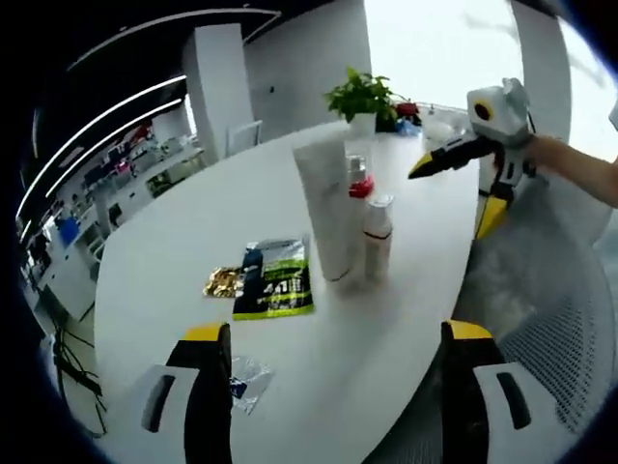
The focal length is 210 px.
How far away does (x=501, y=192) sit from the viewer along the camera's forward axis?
0.512 ft

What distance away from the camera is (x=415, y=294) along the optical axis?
24.6 centimetres

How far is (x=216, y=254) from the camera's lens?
35.2 cm

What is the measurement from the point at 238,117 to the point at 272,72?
93.0 centimetres

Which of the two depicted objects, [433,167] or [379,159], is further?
[379,159]

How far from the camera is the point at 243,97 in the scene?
214.3cm

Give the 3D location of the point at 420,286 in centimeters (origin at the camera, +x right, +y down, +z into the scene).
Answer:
(12.4, 6.6, 25.3)

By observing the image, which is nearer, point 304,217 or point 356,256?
point 356,256

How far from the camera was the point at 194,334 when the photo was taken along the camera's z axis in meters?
0.077

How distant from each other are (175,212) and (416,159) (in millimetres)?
861

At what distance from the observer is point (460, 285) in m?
0.241

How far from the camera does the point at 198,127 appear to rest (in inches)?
81.88

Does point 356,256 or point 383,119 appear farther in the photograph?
point 383,119

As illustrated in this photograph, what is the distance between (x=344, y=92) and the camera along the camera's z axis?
84.7cm

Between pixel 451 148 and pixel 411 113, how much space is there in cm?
127.6

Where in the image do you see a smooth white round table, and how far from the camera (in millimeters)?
[174, 280], 304 millimeters

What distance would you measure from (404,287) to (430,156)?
0.190 metres

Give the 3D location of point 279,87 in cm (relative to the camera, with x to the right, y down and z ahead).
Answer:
(-74.1, -222.9, 237.1)
